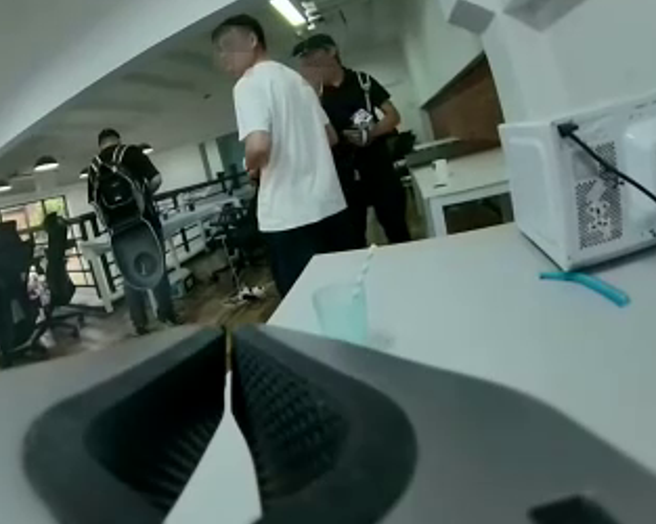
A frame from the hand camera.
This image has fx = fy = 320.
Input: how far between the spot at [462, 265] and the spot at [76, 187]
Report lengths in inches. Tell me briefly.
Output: The distance separating the spot at [462, 265] and the spot at [76, 187] is roughly 210.4 inches.
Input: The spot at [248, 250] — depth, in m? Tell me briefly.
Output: The spot at [248, 250] sits 3.171 metres from the camera.
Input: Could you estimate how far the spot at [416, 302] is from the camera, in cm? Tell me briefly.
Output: The range from the camera to the spot at [416, 302] is 60.1 centimetres.
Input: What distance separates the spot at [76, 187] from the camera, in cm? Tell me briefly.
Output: Seen from the camera, the spot at [76, 187] lies at a depth of 384.9 centimetres.
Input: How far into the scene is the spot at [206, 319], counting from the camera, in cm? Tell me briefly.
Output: The camera is separated from the spot at [206, 319] by 235.7 centimetres.
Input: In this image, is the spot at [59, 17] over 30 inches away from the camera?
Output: Yes.
